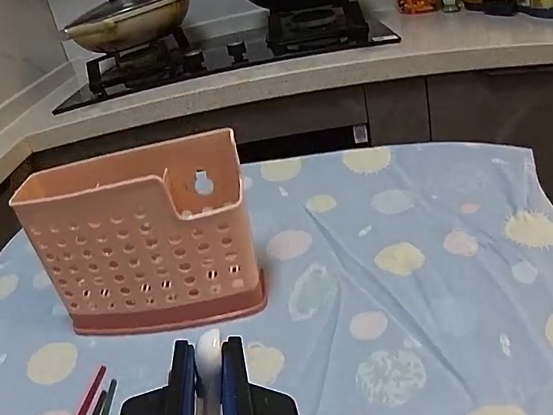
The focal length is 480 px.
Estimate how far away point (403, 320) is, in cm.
34.8
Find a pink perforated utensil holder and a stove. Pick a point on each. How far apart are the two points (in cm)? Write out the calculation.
Pink perforated utensil holder: at (144, 239), depth ≈ 36.7 cm
Stove: at (331, 28), depth ≈ 95.8 cm
Offset in the image plane ≈ 56.5 cm
Depth offset = 95.8 − 36.7 = 59.1 cm
Straight-line distance = √(offset in the image plane² + depth offset²) = √(56.5² + 59.1²) = 81.8 cm
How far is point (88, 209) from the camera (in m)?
0.35
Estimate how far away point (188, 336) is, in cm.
40.2
